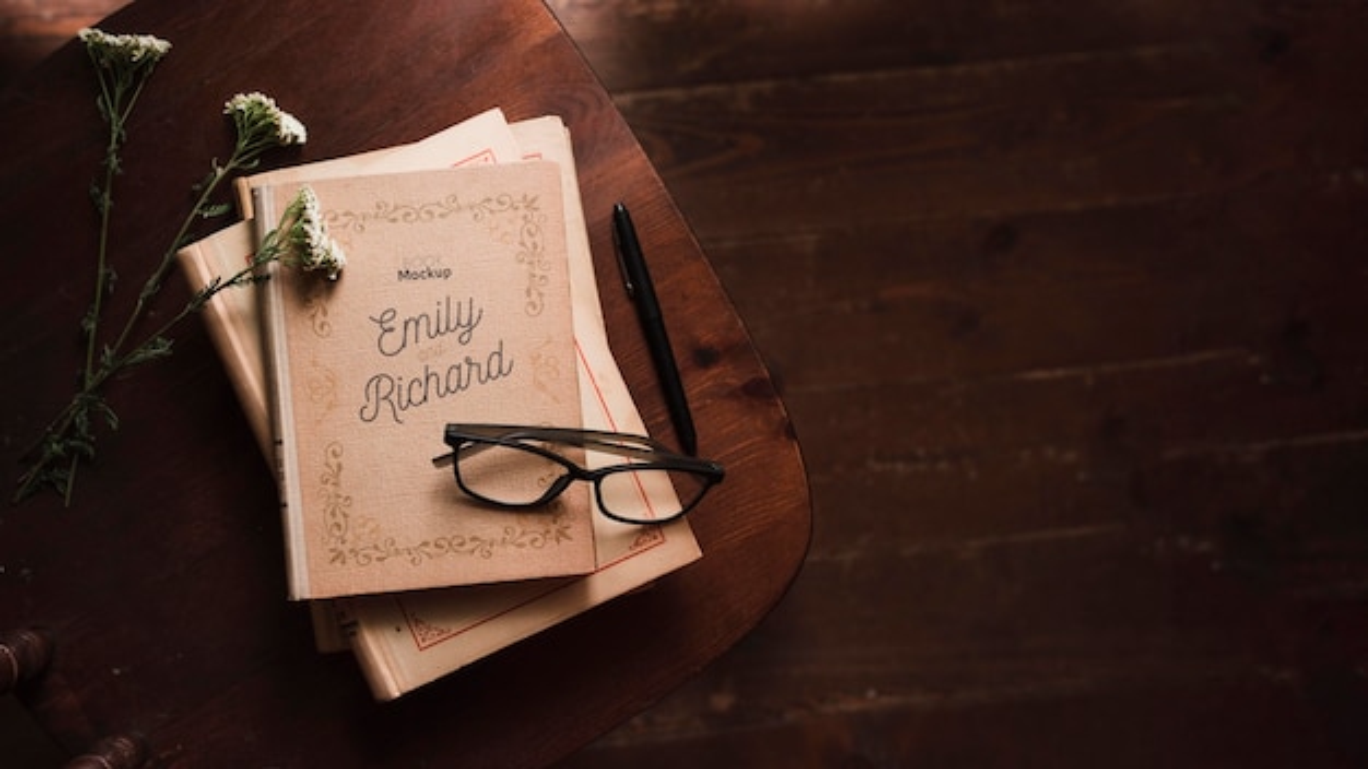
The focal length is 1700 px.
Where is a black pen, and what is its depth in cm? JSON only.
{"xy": [652, 324], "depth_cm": 90.3}
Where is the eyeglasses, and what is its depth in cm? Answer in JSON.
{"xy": [556, 470], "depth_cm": 85.9}
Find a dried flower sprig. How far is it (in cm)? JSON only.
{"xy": [147, 348], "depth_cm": 87.5}
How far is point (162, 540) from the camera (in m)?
0.898
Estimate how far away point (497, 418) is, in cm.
86.0
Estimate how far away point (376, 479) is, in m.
0.855
